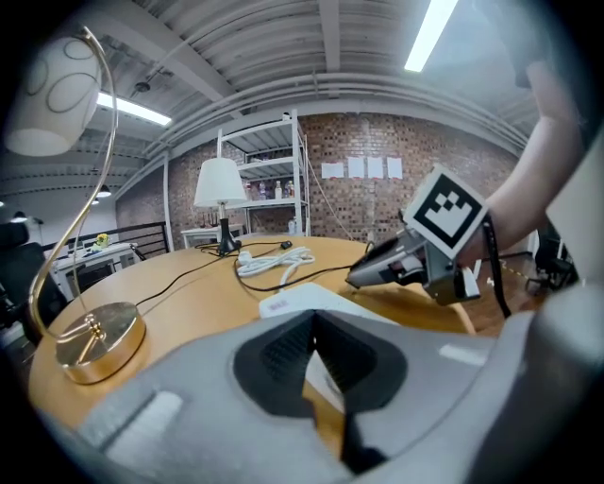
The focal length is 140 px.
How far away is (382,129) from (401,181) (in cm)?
79.2

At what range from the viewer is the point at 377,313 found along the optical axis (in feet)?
0.554

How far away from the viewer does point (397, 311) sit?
16.4 cm

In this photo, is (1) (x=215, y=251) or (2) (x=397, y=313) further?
(1) (x=215, y=251)

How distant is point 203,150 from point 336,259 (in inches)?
113.71

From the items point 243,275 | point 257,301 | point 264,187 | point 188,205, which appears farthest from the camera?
point 188,205

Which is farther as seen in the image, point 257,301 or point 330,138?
point 330,138

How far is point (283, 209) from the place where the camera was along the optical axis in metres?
1.933

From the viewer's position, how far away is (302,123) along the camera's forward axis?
1.678 m

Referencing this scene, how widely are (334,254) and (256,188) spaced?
6.045 ft

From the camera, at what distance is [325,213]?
1902 mm

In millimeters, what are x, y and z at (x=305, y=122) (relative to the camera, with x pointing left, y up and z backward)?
(3, 1671, -1672)

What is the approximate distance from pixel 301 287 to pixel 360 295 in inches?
3.97

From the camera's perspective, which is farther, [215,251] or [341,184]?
[341,184]

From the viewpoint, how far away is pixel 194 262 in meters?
0.394

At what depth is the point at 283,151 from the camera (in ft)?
5.815

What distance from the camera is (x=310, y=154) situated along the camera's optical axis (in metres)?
1.765

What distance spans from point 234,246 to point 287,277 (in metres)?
0.359

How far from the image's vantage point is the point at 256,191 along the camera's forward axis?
1914mm

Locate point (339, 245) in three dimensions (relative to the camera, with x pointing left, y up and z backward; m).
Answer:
(-0.135, -0.019, -0.557)

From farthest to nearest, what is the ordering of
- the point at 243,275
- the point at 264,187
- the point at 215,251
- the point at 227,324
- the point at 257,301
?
the point at 264,187 > the point at 215,251 > the point at 243,275 > the point at 257,301 > the point at 227,324

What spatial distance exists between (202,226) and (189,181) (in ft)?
3.324

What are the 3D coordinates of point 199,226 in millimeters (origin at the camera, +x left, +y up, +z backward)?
(1873, 250, -2171)
